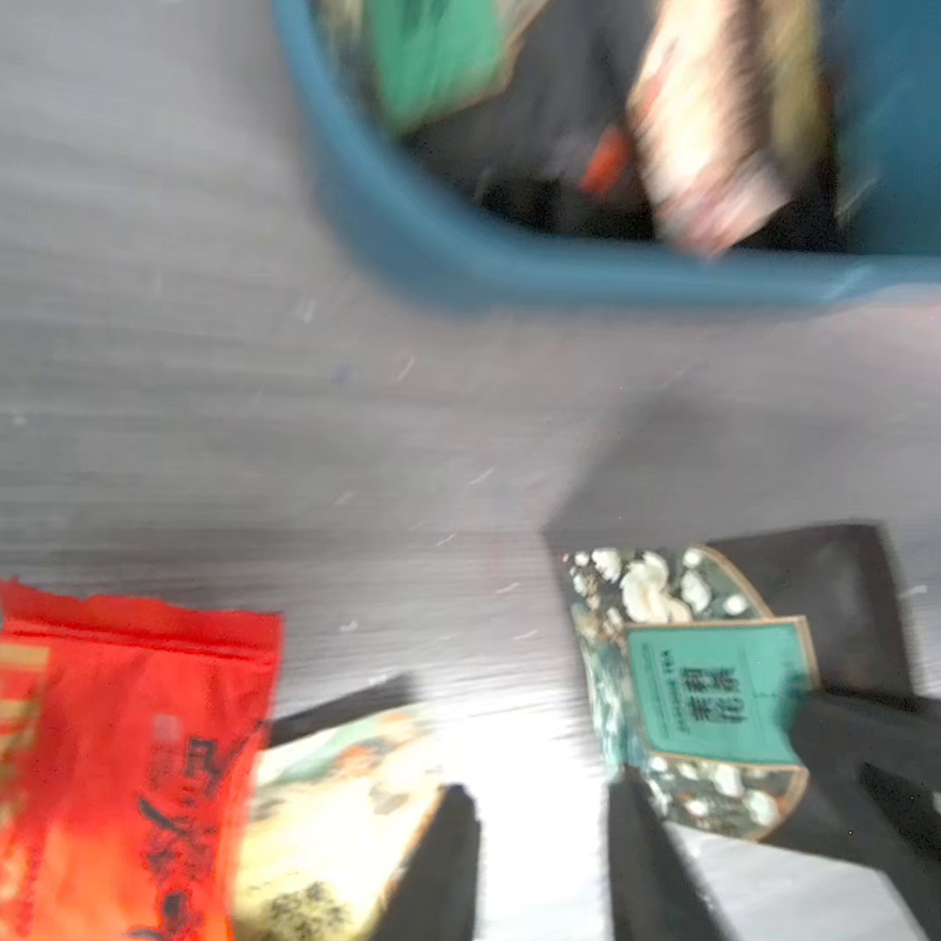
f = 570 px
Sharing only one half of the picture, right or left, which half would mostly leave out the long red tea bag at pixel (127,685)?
right
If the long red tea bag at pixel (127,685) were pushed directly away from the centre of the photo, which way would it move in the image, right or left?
left
